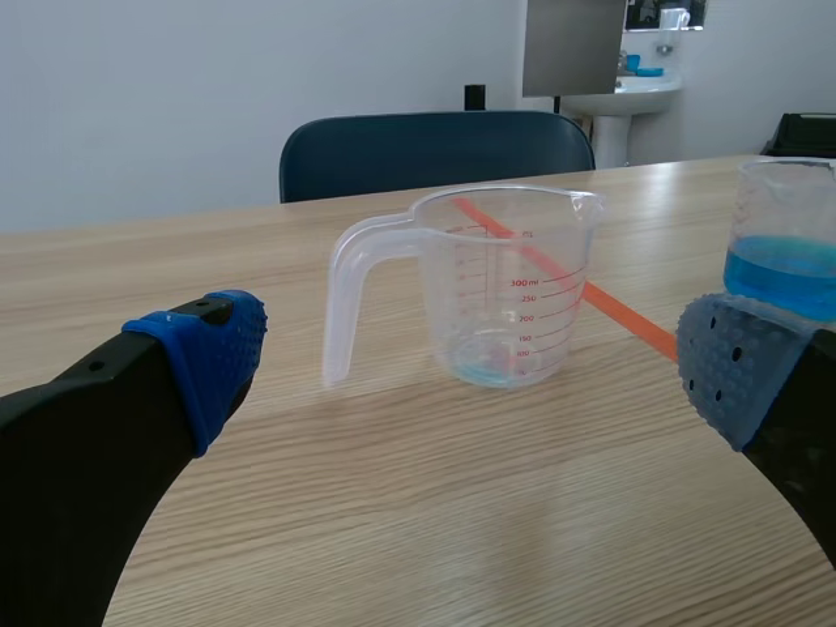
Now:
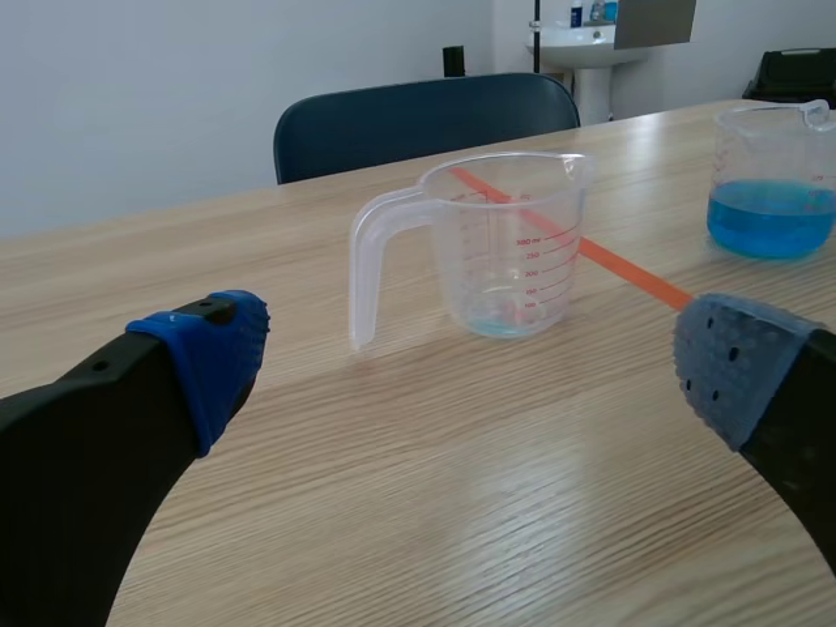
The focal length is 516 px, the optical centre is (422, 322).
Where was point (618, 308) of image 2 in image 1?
[621, 364]
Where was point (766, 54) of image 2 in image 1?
[784, 115]
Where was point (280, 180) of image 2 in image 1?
[282, 199]
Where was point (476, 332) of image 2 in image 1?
[461, 378]
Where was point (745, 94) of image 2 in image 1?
[763, 153]
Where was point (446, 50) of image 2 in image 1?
[467, 87]
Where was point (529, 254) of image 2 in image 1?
[526, 296]
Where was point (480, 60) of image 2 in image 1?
[501, 100]
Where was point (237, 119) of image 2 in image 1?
[255, 138]
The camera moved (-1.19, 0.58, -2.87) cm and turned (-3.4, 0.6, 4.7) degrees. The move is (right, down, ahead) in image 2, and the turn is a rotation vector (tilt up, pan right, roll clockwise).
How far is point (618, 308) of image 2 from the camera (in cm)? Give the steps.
Match in image 1: (621, 364)
Lens distortion: small
With the camera's turn undone = (621, 364) rotated by (3.4, -0.6, -4.7) degrees = (616, 317)
Parallax in y = 317 - 308 = 9 px, too small to triangulate
Estimated depth ≈ 31.7 cm
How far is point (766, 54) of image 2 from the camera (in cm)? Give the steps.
Match in image 1: (784, 115)
Lens distortion: small
With the camera's turn undone = (784, 115) rotated by (3.4, -0.6, -4.7) degrees = (766, 50)
Parallax in y = 50 - 54 = -4 px, too small to triangulate
Estimated depth ≈ 214.5 cm
